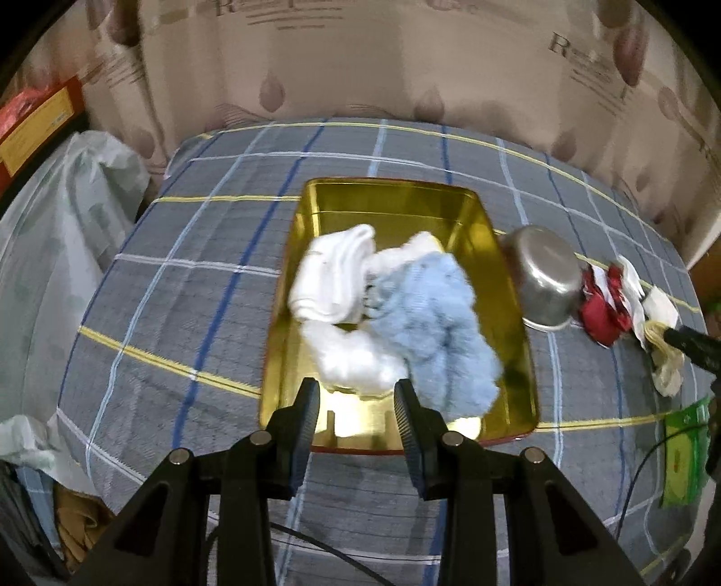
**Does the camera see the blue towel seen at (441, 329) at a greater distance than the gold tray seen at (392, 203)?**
No

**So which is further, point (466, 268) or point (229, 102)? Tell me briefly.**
Farther: point (229, 102)

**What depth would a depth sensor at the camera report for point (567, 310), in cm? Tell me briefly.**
Around 22.0 cm.

